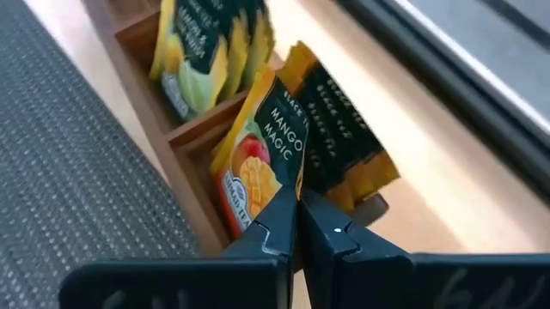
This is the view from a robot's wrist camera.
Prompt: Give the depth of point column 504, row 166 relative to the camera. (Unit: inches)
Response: 6.6 inches.

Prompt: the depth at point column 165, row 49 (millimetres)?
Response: 162 millimetres.

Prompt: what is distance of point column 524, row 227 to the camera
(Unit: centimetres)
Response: 15.8 centimetres.

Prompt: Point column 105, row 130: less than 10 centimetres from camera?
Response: Nope.

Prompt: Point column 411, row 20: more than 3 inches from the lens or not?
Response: Yep.

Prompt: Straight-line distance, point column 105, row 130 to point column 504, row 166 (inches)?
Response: 10.3 inches.

